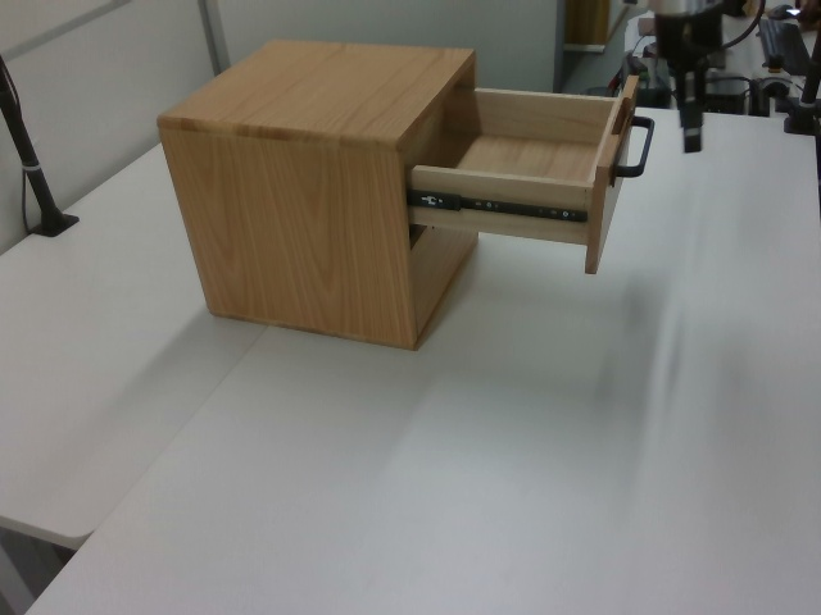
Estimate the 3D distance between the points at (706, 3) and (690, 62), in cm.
6.6
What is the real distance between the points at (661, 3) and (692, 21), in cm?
4.0
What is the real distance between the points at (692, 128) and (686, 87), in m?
0.073
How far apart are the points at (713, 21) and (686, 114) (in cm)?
10.6
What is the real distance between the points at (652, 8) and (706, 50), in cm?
7.8
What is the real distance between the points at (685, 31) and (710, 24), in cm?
2.7
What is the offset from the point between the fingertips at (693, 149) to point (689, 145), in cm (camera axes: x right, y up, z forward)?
-1.0, 0.2, -1.5
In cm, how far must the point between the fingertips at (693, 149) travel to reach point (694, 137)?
2.5
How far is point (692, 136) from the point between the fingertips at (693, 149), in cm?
2.7
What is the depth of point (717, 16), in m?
0.882
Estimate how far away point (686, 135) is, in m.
0.974
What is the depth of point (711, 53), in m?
0.898
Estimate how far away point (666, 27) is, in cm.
89.5
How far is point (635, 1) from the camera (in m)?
0.926
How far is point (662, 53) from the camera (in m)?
0.917
